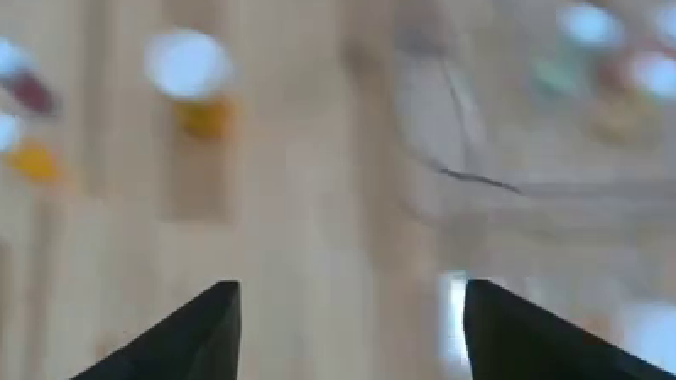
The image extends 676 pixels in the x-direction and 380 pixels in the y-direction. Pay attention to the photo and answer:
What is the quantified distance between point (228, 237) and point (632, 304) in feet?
0.859

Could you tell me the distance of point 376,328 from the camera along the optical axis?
0.347 m

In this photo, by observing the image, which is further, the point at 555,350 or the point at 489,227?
the point at 489,227

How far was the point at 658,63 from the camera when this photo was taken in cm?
34.7

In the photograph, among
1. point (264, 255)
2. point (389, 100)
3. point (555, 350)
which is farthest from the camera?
point (389, 100)

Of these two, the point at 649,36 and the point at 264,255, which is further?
the point at 649,36

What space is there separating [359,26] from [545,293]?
9.04 inches

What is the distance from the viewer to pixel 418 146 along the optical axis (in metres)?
0.390

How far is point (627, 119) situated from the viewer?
15.82 inches

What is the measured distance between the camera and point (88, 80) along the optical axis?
1.284ft

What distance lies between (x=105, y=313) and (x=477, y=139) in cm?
27.7

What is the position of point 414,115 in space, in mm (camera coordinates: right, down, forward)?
(53, -53, 397)

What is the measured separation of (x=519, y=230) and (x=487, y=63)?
12.6 centimetres

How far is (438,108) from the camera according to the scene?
0.400 m

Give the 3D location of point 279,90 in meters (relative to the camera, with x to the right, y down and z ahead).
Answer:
(-0.043, -0.072, 0.398)

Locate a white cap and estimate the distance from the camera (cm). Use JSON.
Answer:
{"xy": [188, 68], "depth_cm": 32.3}

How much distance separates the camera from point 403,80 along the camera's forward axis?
0.406 m

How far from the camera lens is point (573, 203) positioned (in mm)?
382
